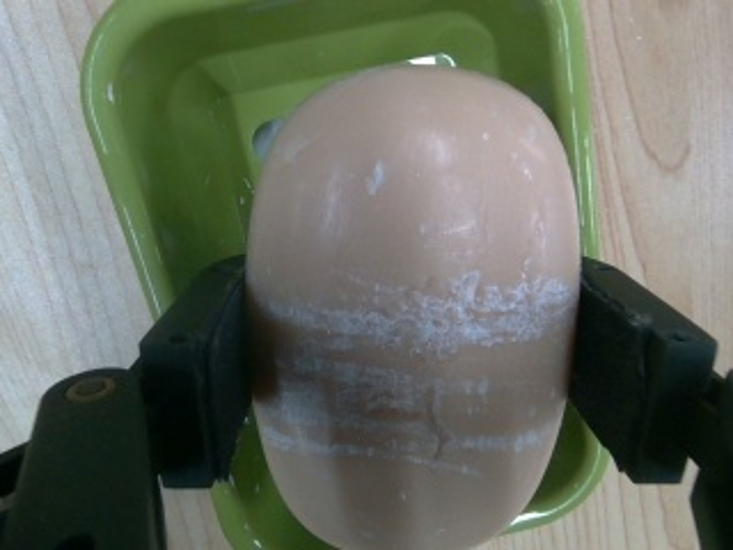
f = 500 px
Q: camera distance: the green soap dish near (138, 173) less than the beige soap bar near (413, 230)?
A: Nope.
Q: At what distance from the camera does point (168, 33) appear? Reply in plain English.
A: Approximately 0.087 m.
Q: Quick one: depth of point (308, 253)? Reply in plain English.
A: Depth: 0.066 m.
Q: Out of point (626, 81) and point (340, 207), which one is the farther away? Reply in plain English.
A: Looks like point (626, 81).
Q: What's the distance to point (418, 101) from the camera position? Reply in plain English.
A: That's 0.065 m.
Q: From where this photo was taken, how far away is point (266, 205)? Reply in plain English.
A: I'd estimate 0.070 m.
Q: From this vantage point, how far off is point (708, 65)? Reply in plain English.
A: Maybe 0.127 m.
